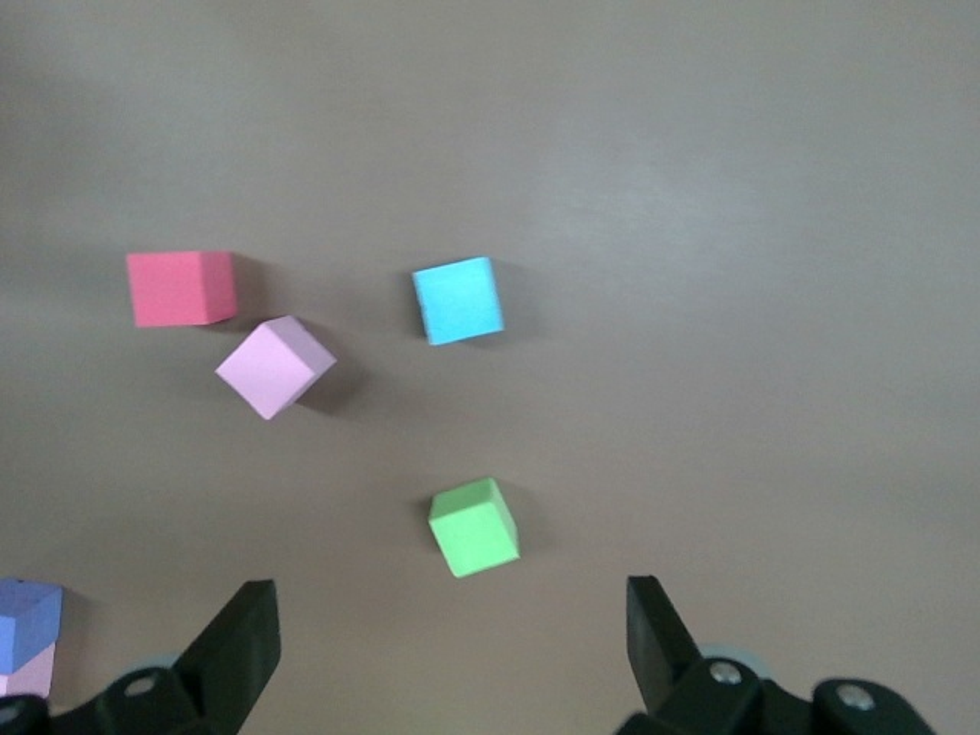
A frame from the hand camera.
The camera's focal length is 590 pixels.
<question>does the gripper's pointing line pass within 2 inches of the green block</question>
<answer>no</answer>
